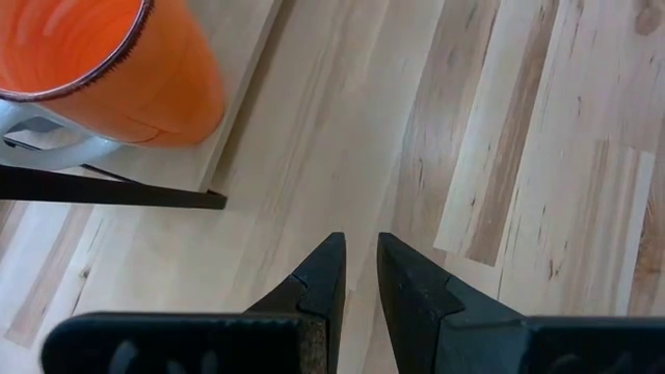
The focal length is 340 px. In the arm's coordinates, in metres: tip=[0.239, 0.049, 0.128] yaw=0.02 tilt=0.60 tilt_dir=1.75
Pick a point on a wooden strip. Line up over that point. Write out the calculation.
Wooden strip: at (22, 331)
Where the gripper would land: (371, 261)
Error right in the image ≈ -0.267 m
Error up in the image ≈ -0.052 m
Image right, in the arm's axes = (cos(yaw), sin(yaw)) = (cos(0.02), sin(0.02)) = (1.000, 0.020)
Image up, in the arm's axes = (-sin(yaw), cos(yaw)) = (-0.020, 1.000)
Move = error right × image right + error up × image up = -0.267 × (1.000, 0.020) + (-0.052) × (-0.020, 1.000) = (-0.266, -0.057) m
Goal = tip + move = (0.239, 0.049) + (-0.266, -0.057) = (-0.027, -0.008) m
Distance to move = √((-0.266)² + (-0.057)²) = 0.272 m
Lined up before moving (within 0.02 m)? 0.272 ≥ 0.02, so no
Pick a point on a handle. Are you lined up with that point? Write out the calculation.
Handle: at (63, 157)
Where the gripper would land: (371, 261)
Error right in the image ≈ -0.172 m
Error up in the image ≈ 0.056 m
Image right, in the arm's axes = (cos(yaw), sin(yaw)) = (cos(0.02), sin(0.02)) = (1.000, 0.020)
Image up, in the arm's axes = (-sin(yaw), cos(yaw)) = (-0.020, 1.000)
Move = error right × image right + error up × image up = -0.172 × (1.000, 0.020) + 0.056 × (-0.020, 1.000) = (-0.173, 0.053) m
Goal = tip + move = (0.239, 0.049) + (-0.173, 0.053) = (0.066, 0.102) m
Distance to move = √((-0.173)² + 0.053²) = 0.181 m
Lined up (within 0.02 m)? 0.181 ≥ 0.02, so no
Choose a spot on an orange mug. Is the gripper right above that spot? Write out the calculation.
Orange mug: at (109, 67)
Where the gripper would land: (371, 261)
Error right in the image ≈ -0.093 m
Error up in the image ≈ 0.066 m
Image right, in the arm's axes = (cos(yaw), sin(yaw)) = (cos(0.02), sin(0.02)) = (1.000, 0.020)
Image up, in the arm's axes = (-sin(yaw), cos(yaw)) = (-0.020, 1.000)
Move = error right × image right + error up × image up = -0.093 × (1.000, 0.020) + 0.066 × (-0.020, 1.000) = (-0.094, 0.064) m
Goal = tip + move = (0.239, 0.049) + (-0.094, 0.064) = (0.145, 0.113) m
Distance to move = √((-0.094)² + 0.064²) = 0.114 m
Lined up (within 0.02 m)? 0.114 ≥ 0.02, so no
